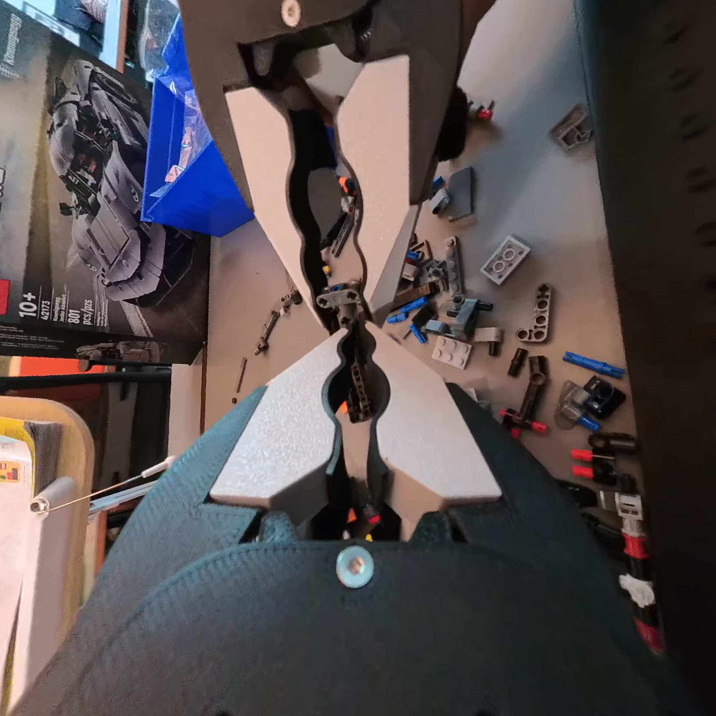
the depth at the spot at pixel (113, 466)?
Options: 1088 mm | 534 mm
1088 mm
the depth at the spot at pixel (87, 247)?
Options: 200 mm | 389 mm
389 mm
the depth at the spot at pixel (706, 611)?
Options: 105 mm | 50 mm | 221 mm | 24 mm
105 mm
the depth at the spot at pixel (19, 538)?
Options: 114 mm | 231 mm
231 mm
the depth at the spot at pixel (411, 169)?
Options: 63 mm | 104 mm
104 mm
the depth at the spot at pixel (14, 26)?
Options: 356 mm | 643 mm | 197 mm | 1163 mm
356 mm
